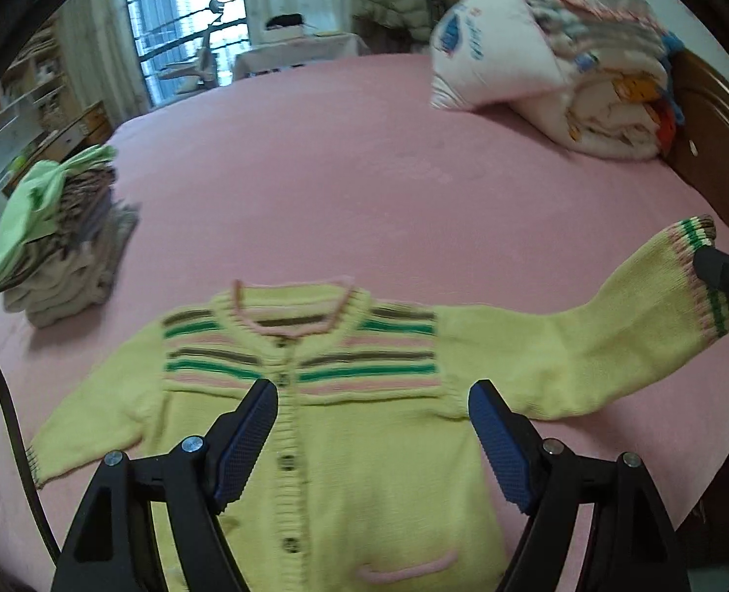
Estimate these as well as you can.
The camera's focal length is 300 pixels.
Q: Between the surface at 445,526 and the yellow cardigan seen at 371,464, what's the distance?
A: My estimate is 0.074 meters.
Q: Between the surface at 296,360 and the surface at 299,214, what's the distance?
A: My estimate is 0.218 meters.
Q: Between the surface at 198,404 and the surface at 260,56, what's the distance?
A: My estimate is 1.702 meters.
